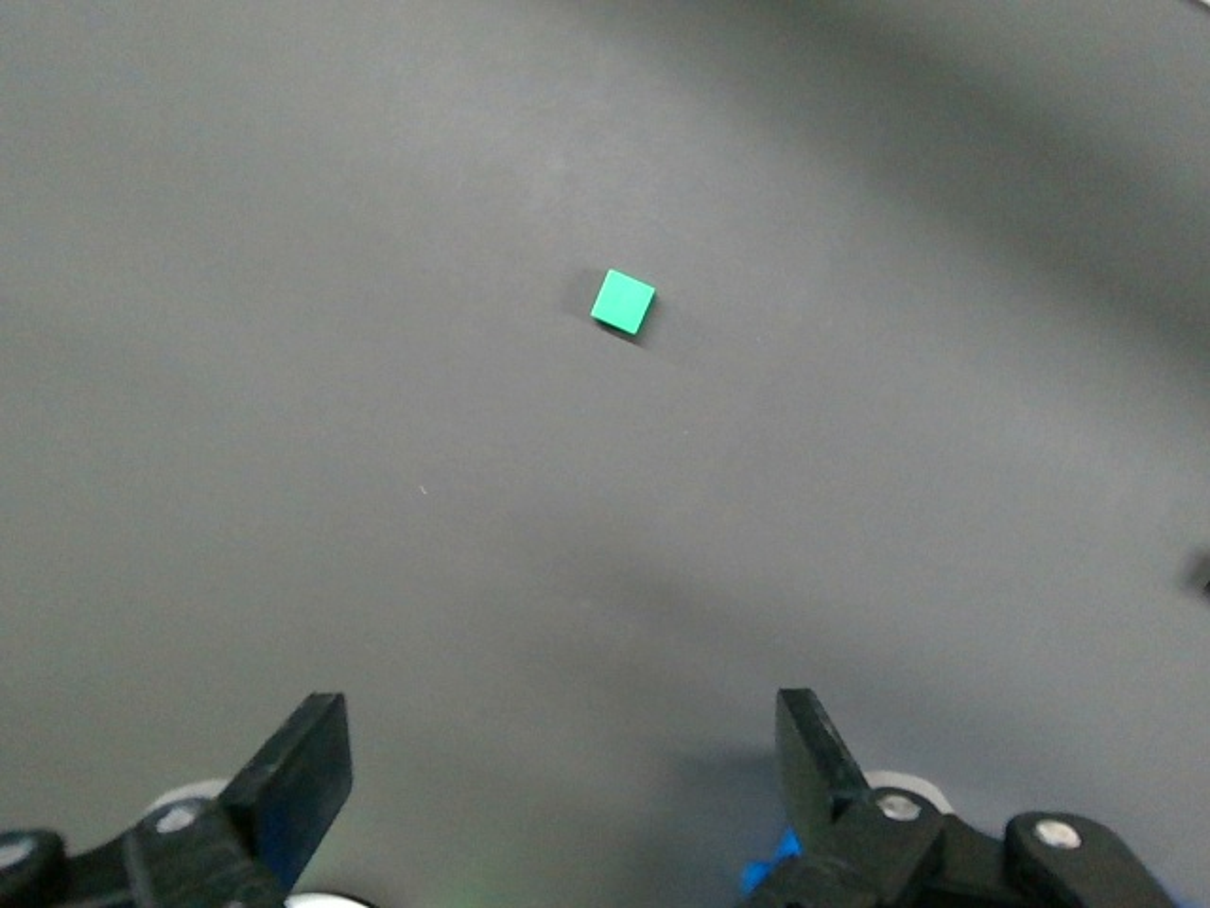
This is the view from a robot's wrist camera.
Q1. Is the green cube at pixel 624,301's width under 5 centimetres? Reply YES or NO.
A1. YES

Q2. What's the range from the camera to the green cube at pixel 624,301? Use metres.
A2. Approximately 0.530 metres.

